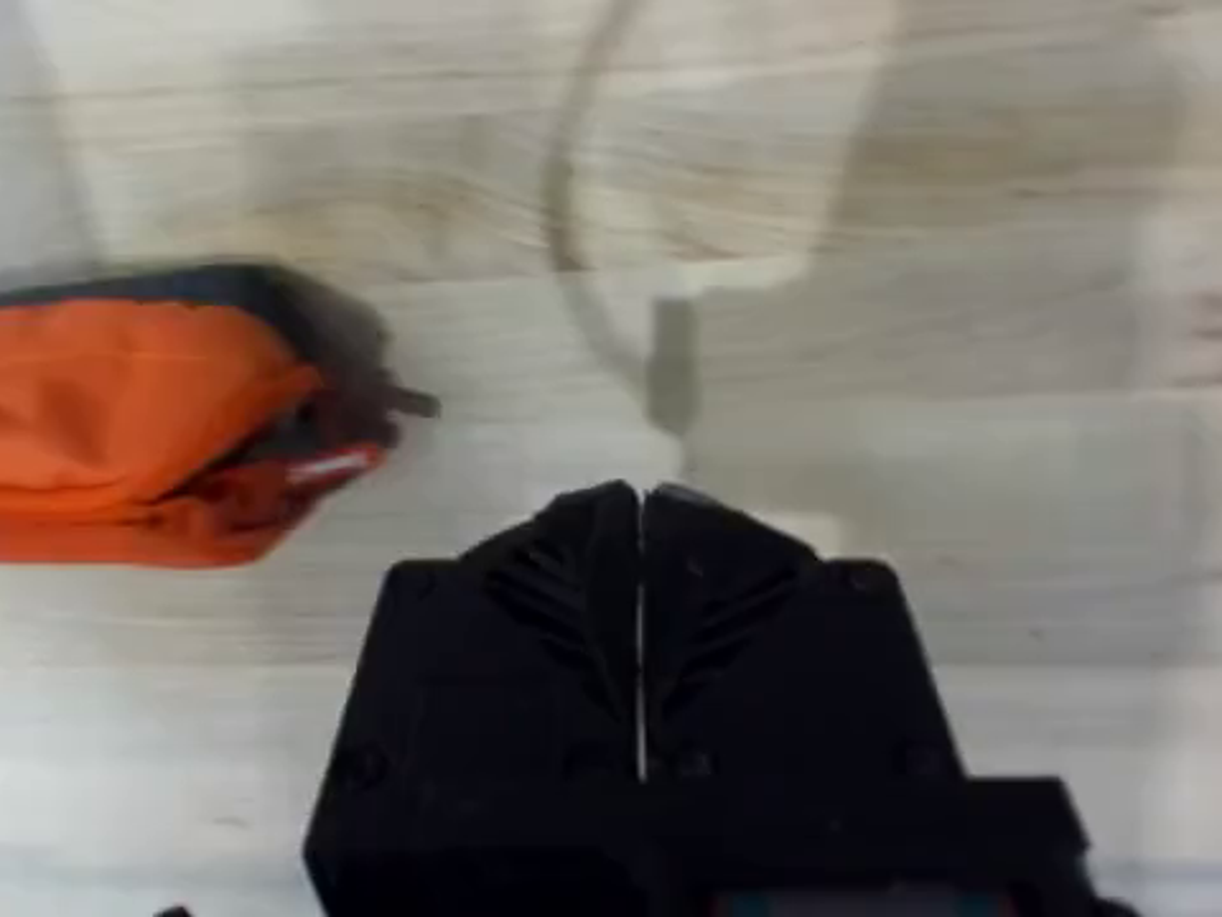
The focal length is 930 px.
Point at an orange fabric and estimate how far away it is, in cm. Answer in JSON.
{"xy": [52, 411], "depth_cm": 23.1}
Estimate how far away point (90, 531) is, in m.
0.235
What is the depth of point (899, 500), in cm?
28.0
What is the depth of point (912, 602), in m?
0.291
